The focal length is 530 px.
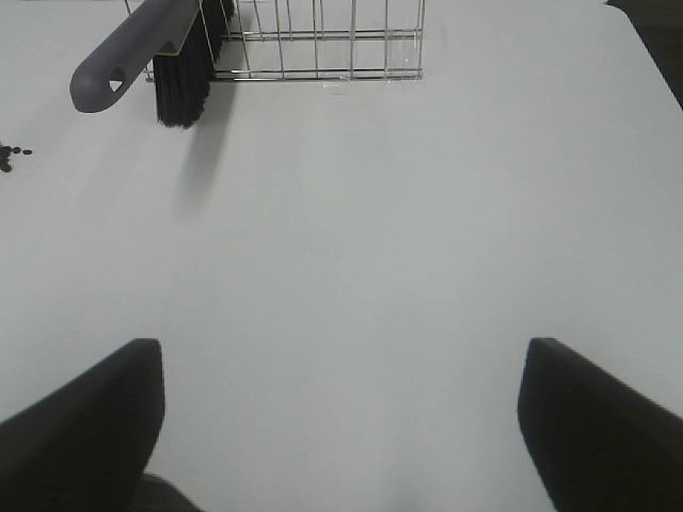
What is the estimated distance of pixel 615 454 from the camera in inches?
3.34

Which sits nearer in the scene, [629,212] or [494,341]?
[494,341]

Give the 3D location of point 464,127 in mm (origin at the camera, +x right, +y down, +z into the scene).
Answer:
(121, -109, 527)

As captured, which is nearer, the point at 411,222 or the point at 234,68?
the point at 411,222

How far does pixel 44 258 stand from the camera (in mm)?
437

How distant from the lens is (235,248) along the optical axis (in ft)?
1.441

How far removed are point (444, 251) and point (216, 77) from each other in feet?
1.079

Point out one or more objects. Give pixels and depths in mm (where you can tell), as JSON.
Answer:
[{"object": "wire rack", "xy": [321, 43]}, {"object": "brush", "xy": [140, 47], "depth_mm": 409}]

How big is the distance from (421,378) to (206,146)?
30.3 cm

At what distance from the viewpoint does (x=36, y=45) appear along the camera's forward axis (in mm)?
634

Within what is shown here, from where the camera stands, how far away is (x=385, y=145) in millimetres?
514

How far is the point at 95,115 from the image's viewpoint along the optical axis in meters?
0.551

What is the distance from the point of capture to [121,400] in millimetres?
98

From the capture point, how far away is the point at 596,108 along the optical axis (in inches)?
21.24

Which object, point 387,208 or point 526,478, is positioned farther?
point 387,208

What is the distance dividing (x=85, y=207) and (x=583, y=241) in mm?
422

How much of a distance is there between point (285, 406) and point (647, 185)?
14.30 inches

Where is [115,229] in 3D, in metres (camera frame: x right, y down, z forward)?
(-0.191, -0.007, 0.454)
